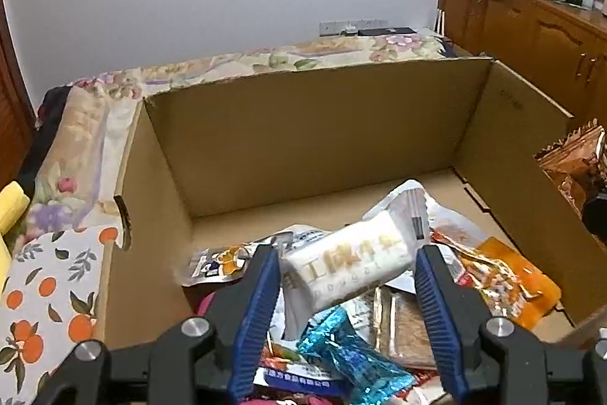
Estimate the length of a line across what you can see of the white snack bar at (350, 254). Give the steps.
Real span ≈ 2.2 cm
Endpoints: (336, 230), (372, 290)
Apparent span = √((372 − 336)² + (290 − 230)²) = 70 px
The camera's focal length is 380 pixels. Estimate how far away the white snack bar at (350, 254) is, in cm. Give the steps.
Depth = focal length × real span ÷ apparent span = 380 × 2.2 ÷ 70 = 11.9 cm
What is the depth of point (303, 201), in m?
0.34
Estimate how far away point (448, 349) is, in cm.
7.6
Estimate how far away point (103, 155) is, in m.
0.76
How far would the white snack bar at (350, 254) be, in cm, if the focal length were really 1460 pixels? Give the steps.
Depth = focal length × real span ÷ apparent span = 1460 × 2.2 ÷ 70 = 45.9 cm
